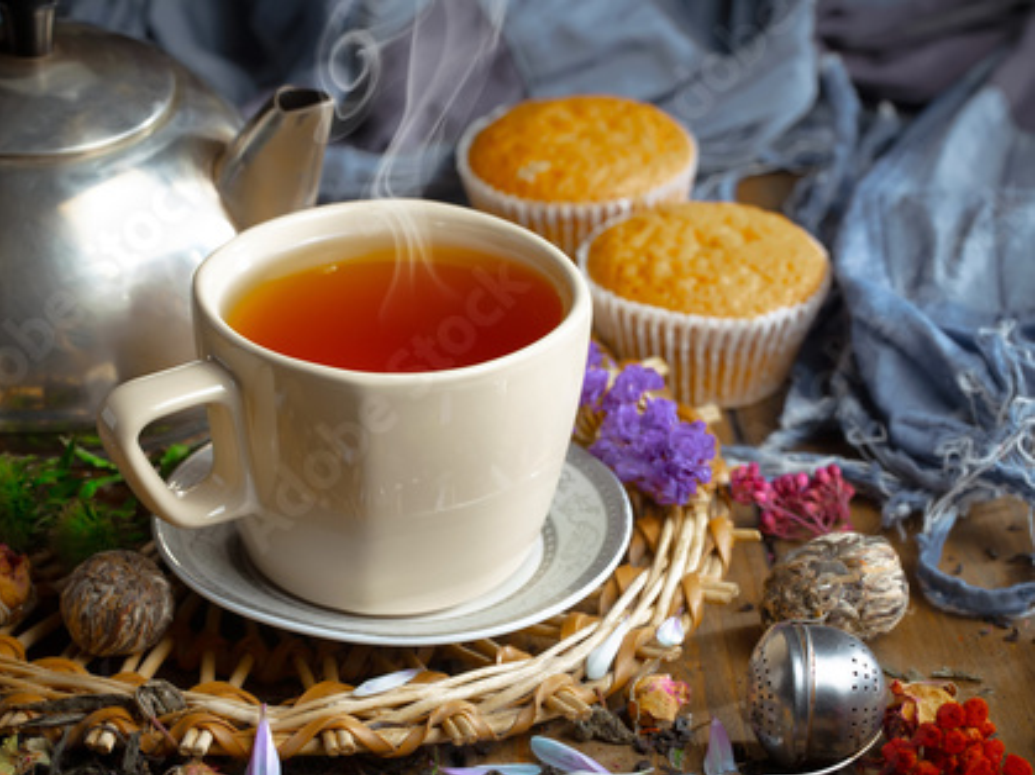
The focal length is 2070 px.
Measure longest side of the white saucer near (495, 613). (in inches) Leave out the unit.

3.8

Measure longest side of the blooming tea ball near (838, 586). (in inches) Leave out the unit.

1.3

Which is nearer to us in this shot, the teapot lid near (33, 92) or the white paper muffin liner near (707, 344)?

teapot lid

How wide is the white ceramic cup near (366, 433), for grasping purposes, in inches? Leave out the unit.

3.3

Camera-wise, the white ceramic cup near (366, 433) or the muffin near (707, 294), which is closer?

white ceramic cup

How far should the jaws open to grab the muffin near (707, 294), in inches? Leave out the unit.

2.7

